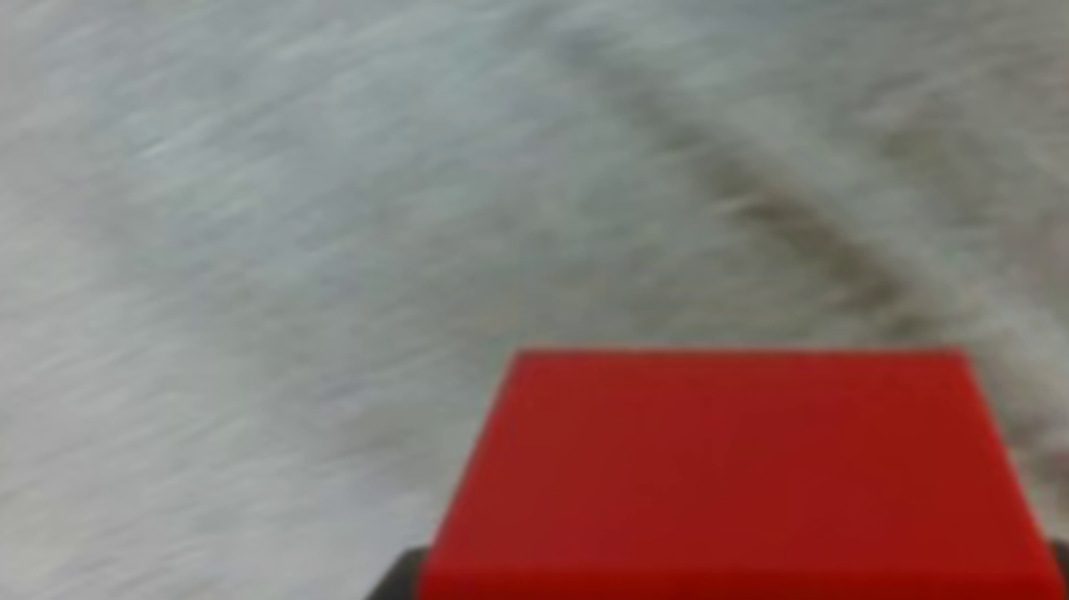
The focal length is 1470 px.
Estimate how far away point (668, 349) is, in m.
0.25
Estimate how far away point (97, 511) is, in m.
0.25
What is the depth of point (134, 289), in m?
0.24
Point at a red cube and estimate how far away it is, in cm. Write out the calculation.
Position in the image: (741, 550)
Edges: (424, 572), (1058, 572)
Size in pixels = 1058 - 424 = 634 px
Physical size ≈ 3.9 cm
Distance from the camera = focal length · physical size / size in pixels = 1470 · 3.9 / 634 = 9.0 cm
